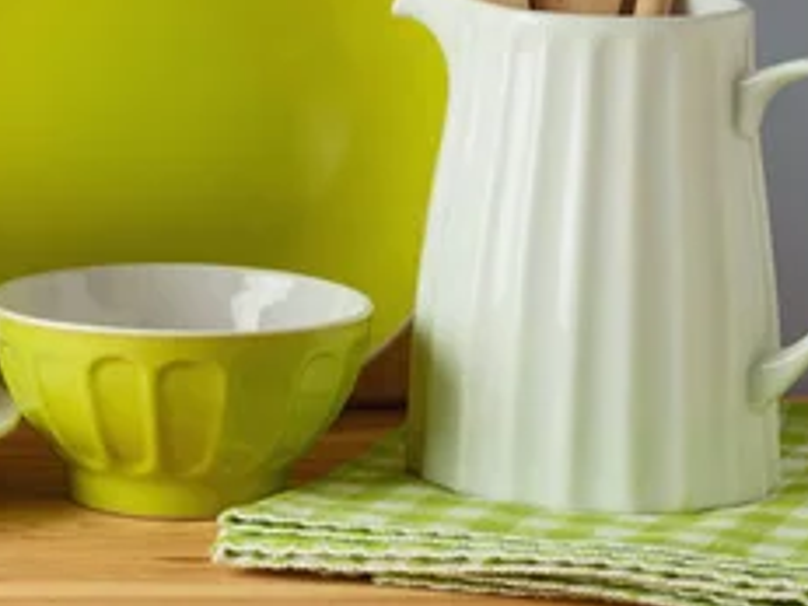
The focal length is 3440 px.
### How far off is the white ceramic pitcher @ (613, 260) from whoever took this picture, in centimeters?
102 centimeters, roughly.

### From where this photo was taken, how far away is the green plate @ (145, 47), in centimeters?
The green plate @ (145, 47) sits about 118 centimeters away.

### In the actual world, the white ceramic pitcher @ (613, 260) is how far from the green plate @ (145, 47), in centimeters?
Just about 22 centimeters.

